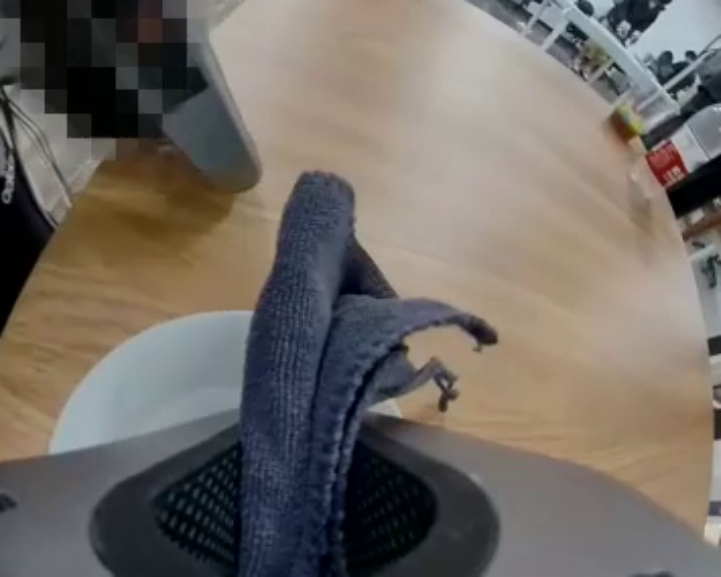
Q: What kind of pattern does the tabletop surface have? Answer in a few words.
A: Light brown wood grain
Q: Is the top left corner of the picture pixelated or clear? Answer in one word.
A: Pixelated
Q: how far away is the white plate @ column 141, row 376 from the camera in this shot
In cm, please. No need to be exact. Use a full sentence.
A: The z-distance from the camera to the white plate @ column 141, row 376 is 10 cm.
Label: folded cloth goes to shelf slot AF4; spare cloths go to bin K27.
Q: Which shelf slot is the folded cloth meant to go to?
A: The folded cloth goes to shelf slot AF4.
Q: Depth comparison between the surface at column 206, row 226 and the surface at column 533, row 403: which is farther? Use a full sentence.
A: Of the surface at column 206, row 226 and the surface at column 533, row 403, the one with the larger depth is the surface at column 533, row 403.
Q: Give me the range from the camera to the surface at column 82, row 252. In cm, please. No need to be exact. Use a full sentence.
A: From the viewpoint of this photo, the surface at column 82, row 252 is 11 cm away.
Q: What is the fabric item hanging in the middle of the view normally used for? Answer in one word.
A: Cleaning
